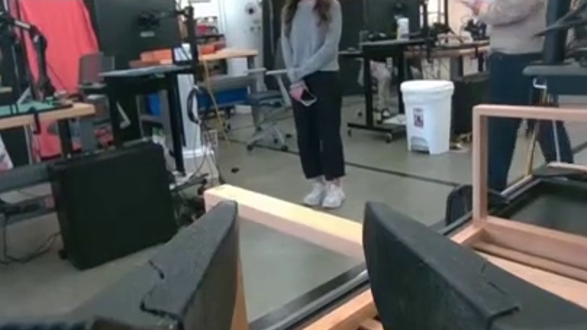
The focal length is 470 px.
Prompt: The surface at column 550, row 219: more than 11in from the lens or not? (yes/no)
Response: Yes.

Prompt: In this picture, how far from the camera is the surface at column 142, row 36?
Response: The surface at column 142, row 36 sits about 248.3cm away.

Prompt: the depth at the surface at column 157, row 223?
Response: Somewhere near 274.6cm.

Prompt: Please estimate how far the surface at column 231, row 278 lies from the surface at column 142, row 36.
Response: I'd say 262.9cm.

